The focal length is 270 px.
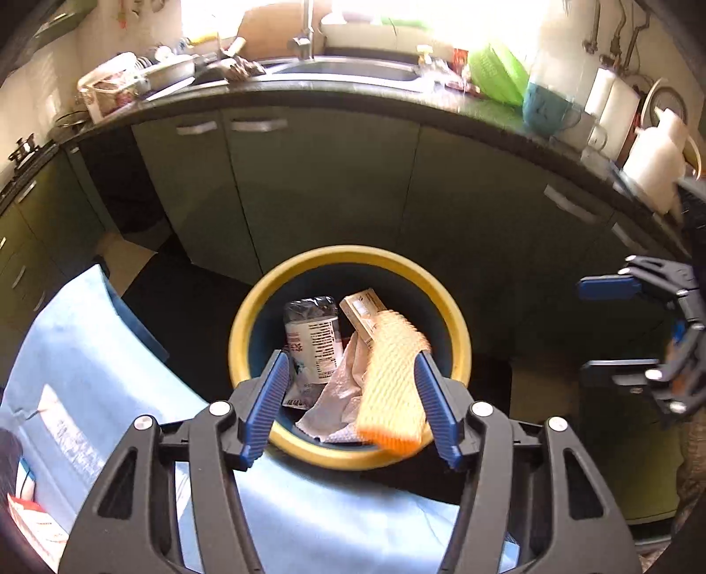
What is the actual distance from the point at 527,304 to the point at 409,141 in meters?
0.49

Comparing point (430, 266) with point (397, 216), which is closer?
point (397, 216)

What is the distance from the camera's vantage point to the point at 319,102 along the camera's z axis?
37.3cm

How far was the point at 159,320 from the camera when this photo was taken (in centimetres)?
92.2

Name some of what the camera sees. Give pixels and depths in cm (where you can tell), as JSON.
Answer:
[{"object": "light blue cloth", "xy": [88, 353]}, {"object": "green basket", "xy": [499, 75]}, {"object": "orange foam net sleeve", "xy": [393, 380]}, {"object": "crushed plastic bottle", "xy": [313, 336], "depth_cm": 27.7}, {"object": "sink", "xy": [344, 66], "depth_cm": 61.7}, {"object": "small carton", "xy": [362, 314], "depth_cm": 29.9}]

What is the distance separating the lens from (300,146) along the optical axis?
0.46 m

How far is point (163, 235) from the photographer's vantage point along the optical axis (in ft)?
3.03

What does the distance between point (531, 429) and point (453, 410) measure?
0.03 m

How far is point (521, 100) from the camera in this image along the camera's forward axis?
371 mm

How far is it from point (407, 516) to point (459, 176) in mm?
469

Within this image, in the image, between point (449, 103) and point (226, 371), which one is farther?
point (226, 371)

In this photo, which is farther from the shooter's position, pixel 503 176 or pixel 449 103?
pixel 503 176

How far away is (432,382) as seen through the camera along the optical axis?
3.64 inches

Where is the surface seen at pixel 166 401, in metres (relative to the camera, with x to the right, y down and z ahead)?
(-0.146, 0.089, 0.166)

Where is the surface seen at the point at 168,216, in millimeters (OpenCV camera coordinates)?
(-657, -265, 798)

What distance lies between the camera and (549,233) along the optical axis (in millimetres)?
415

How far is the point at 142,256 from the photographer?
1.12 m

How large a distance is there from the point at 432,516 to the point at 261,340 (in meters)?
0.24
